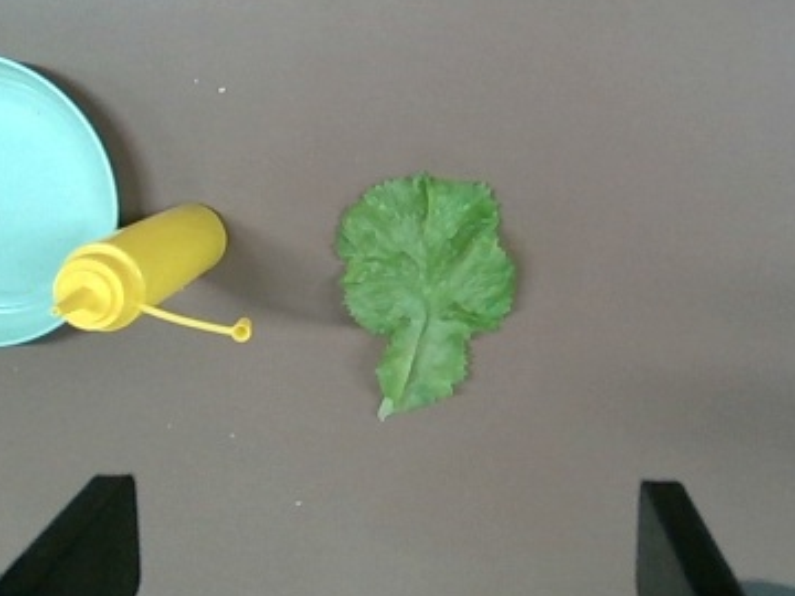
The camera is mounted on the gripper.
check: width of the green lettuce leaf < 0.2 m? Yes
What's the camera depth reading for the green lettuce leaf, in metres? 0.563 m
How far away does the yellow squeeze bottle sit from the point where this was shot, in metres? 0.433 m
